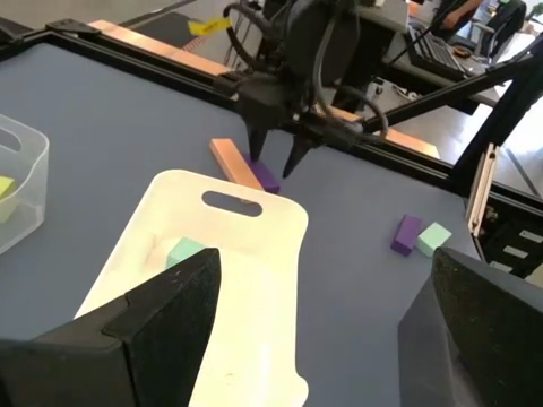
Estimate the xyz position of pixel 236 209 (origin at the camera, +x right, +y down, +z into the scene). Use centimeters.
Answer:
(-3.6, 0.7, 38.8)

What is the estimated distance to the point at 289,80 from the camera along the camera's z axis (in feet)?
1.205

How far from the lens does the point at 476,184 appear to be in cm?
56.5

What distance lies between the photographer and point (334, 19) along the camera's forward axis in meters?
0.296

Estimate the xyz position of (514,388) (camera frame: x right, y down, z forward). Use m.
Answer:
(0.049, 0.037, 0.070)

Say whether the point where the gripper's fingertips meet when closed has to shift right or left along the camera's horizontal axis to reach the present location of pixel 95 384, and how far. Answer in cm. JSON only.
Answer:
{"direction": "left", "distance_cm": 4.2}

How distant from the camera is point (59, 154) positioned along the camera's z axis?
42.2cm

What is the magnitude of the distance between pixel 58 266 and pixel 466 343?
325mm

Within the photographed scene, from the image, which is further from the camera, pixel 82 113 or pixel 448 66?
pixel 448 66

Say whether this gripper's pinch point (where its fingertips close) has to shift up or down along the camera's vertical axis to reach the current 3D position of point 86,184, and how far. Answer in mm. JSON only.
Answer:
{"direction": "up", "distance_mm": 40}

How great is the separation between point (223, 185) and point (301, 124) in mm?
127

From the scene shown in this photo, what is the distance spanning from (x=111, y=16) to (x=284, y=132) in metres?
3.134

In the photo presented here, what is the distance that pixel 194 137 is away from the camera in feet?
1.720

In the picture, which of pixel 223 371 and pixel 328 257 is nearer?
pixel 223 371

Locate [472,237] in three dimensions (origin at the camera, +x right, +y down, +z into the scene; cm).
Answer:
(30.3, 5.2, 53.3)

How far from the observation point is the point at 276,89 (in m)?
0.363

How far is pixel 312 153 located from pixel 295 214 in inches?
10.46

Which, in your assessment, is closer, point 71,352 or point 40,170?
point 71,352

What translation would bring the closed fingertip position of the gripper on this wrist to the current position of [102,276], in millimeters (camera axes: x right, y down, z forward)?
(-121, 25, 123)

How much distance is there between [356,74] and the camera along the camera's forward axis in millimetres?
1015

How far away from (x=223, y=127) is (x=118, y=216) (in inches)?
9.60

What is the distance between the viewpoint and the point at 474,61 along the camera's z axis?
4.065ft

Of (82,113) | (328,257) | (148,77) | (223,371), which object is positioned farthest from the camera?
(148,77)

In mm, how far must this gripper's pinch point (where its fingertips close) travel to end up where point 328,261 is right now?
311

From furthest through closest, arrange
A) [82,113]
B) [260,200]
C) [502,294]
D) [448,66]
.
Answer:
[448,66], [82,113], [260,200], [502,294]

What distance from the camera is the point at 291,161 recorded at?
0.453 meters

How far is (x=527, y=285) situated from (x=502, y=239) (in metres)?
0.686
